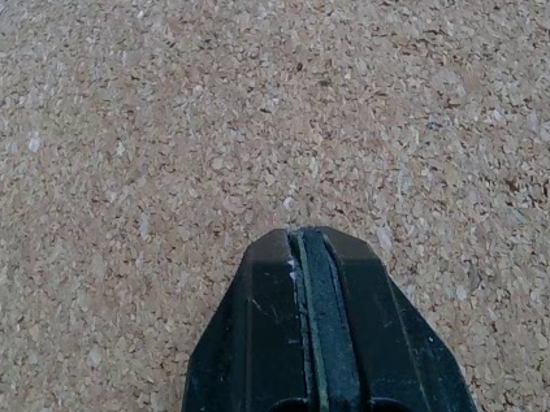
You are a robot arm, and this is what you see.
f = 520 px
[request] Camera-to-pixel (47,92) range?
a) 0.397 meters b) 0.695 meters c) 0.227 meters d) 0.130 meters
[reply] d) 0.130 meters
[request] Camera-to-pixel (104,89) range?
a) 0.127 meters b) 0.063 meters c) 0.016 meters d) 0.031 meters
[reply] a) 0.127 meters
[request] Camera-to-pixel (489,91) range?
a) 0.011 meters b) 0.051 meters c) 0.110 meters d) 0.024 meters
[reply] c) 0.110 meters
